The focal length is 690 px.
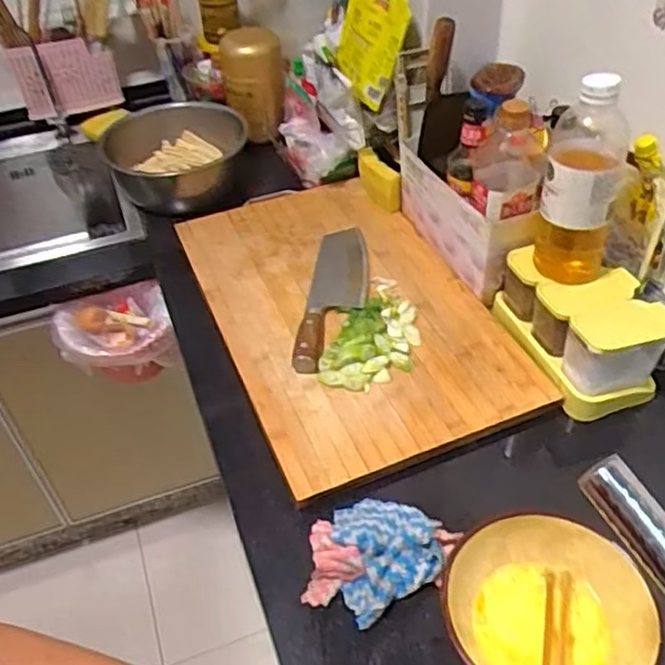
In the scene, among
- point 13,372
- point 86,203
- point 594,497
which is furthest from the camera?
point 86,203

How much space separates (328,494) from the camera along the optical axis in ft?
2.355

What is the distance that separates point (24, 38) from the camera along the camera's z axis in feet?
3.977

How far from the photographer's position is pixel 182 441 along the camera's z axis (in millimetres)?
1312

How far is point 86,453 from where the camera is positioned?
4.272ft

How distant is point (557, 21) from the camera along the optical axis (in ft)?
2.993

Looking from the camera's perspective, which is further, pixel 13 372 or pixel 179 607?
pixel 179 607

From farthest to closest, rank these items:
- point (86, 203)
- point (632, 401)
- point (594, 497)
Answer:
1. point (86, 203)
2. point (632, 401)
3. point (594, 497)

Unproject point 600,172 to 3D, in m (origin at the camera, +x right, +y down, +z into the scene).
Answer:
(0.273, -0.163, 0.699)

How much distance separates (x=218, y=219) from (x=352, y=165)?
222 millimetres

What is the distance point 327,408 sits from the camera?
0.792 metres

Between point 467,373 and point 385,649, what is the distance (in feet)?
1.074

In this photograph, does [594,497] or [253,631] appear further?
[253,631]

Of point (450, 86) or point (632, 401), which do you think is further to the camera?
point (450, 86)

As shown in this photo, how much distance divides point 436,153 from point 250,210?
0.969 ft

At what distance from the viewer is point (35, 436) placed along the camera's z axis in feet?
4.133

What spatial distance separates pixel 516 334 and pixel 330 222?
32.8cm

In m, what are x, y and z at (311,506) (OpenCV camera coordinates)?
(-0.022, 0.183, 0.721)

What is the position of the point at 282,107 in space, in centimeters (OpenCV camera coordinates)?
(-8.1, -36.7, 111.9)

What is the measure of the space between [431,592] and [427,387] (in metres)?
0.236

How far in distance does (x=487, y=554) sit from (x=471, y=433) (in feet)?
0.477

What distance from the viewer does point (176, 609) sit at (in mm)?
1415

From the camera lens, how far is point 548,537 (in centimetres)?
64.1
